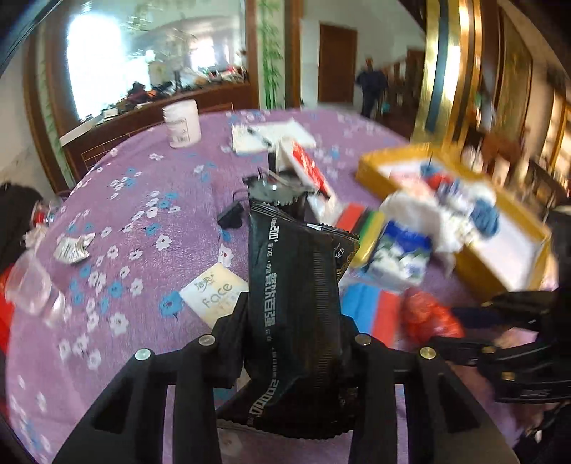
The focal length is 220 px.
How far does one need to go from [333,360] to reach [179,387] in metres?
0.056

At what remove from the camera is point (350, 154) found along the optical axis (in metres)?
0.407

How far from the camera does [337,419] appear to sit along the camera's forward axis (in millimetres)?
62

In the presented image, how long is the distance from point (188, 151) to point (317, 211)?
367 mm

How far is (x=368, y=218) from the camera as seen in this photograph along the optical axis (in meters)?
0.230

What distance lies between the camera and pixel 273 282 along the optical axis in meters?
0.096

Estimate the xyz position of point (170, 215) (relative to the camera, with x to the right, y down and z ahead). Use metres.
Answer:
(-0.157, -0.035, 0.271)

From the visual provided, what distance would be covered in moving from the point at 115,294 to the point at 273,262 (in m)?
0.201

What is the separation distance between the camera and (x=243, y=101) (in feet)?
3.352

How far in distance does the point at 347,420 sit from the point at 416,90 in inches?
154.21

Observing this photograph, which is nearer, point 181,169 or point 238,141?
point 181,169

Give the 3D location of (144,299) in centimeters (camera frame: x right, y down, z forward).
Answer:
(-13.9, 5.8, 18.0)

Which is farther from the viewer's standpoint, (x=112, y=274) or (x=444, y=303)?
(x=112, y=274)

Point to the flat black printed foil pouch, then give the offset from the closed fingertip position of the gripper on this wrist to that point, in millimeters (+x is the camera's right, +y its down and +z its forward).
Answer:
[296,303], offset (5, -9, -45)

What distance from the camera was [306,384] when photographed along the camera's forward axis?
6.9 cm

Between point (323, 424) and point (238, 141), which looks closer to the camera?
point (323, 424)

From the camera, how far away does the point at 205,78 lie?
3.010ft

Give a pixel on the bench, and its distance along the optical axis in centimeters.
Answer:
[142,221], 26.1 centimeters

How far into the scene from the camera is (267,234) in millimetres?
114
